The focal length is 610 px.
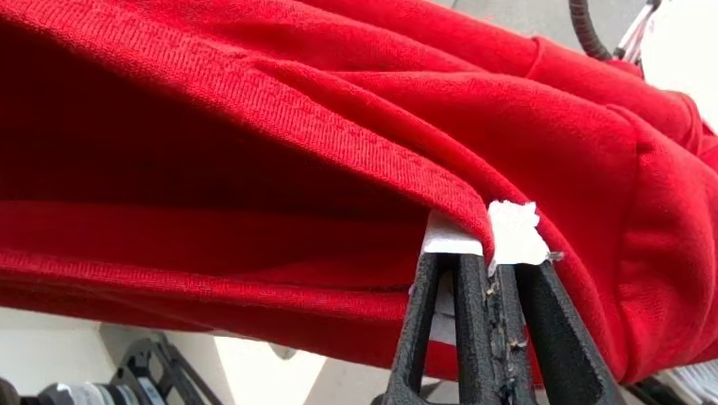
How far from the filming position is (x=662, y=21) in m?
0.414

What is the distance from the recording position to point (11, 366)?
159.7cm

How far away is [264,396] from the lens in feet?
4.254

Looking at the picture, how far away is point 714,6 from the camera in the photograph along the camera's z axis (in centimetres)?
39.4

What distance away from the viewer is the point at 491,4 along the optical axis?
3.291 feet

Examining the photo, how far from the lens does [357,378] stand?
1095mm

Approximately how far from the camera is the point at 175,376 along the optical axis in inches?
22.89

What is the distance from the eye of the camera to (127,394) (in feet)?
1.868

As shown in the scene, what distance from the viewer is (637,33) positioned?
43.3 cm
